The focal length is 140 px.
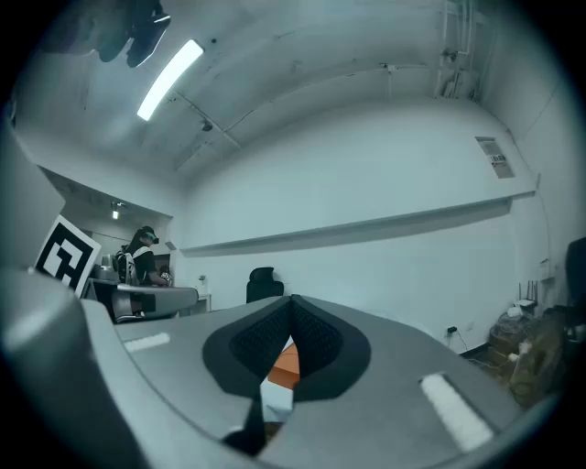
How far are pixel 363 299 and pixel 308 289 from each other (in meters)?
0.52

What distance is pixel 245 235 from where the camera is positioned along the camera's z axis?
1.57m

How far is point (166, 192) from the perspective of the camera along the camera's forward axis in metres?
2.20

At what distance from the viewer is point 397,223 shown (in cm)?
106.5

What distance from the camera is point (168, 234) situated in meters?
2.30

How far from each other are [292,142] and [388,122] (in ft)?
3.81

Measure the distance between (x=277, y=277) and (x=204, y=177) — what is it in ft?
8.08

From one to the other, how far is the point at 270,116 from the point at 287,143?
480 mm

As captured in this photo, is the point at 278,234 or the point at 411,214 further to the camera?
the point at 278,234

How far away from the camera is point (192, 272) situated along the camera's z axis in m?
2.21

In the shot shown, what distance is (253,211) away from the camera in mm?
1600

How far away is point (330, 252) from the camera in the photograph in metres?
1.27

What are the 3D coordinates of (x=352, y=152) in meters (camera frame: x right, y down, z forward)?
(0.598, -0.795, 1.216)

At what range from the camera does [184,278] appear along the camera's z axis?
7.484 ft

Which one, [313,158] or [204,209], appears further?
[204,209]

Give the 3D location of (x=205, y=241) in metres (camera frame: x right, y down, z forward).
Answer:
(-1.353, 0.149, 1.922)

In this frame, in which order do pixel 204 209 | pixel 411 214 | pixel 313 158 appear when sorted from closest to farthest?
pixel 411 214, pixel 313 158, pixel 204 209
